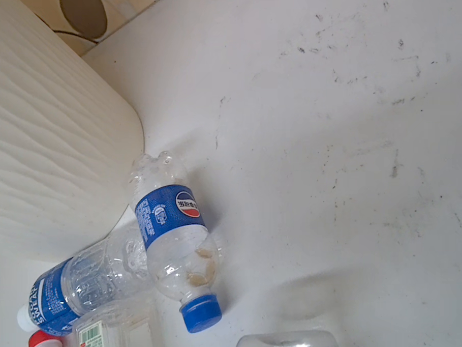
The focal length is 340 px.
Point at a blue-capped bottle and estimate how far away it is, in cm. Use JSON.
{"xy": [180, 248], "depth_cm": 28.0}
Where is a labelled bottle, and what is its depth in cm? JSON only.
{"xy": [105, 273], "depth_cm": 29.9}
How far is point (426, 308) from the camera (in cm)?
22.9
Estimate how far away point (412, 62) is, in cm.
29.1
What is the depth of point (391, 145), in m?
0.276
